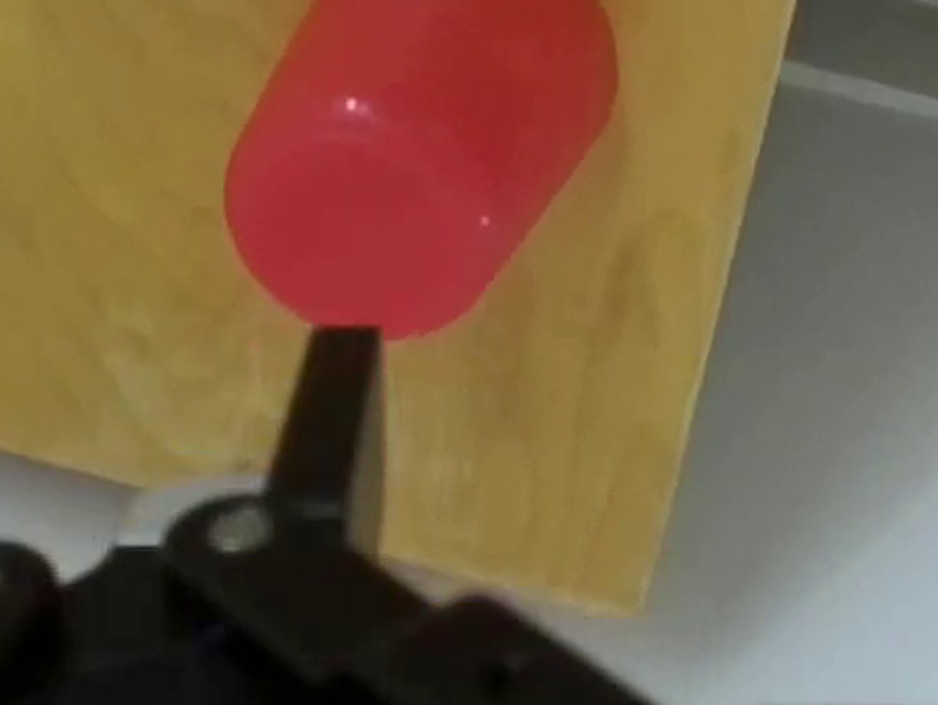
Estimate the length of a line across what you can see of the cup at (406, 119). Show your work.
Physical span ≈ 6.5 cm
Edge pixels: (286, 43), (545, 208)
Span in pixels = sqrt((545 - 286)^2 + (208 - 43)^2) = 307 px
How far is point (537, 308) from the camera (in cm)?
39.3
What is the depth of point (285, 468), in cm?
12.7
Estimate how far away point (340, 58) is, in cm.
30.1
